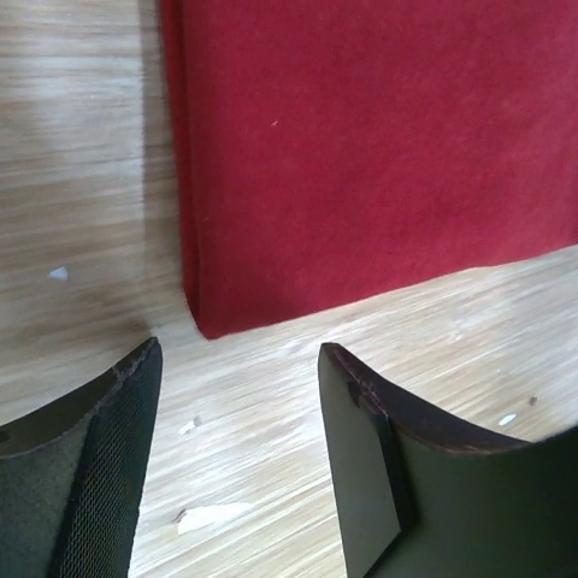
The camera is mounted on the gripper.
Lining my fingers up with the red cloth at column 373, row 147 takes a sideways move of 4.4 cm to the right.
